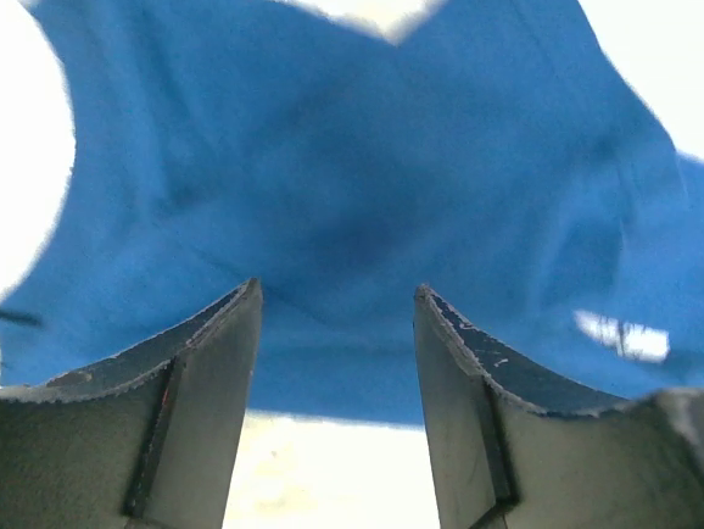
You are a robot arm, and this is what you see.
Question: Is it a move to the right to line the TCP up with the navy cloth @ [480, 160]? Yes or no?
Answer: Yes

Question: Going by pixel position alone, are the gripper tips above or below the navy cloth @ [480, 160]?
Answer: Below

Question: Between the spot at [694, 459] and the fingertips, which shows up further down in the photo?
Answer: The spot at [694, 459]

